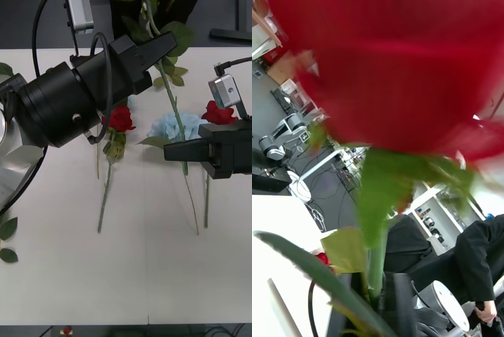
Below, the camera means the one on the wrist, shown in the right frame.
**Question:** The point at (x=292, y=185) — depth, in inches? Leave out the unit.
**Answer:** 111.1

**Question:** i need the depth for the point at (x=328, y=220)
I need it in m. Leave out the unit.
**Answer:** 3.177

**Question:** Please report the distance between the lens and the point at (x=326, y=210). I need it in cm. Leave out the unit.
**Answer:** 331.2

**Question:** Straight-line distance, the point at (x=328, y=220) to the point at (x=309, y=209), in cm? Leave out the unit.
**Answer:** 37.3

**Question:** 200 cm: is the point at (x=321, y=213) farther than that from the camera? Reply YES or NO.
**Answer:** YES.

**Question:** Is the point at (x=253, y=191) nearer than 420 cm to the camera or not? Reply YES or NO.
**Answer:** YES.

